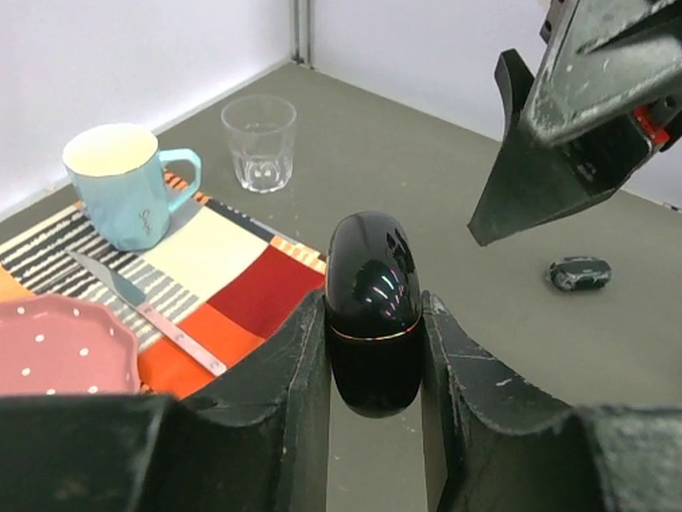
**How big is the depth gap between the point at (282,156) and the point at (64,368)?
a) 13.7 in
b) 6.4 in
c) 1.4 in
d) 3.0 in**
b

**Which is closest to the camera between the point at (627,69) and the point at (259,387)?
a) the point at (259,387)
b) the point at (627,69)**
a

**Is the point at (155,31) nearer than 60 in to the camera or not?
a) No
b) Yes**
b

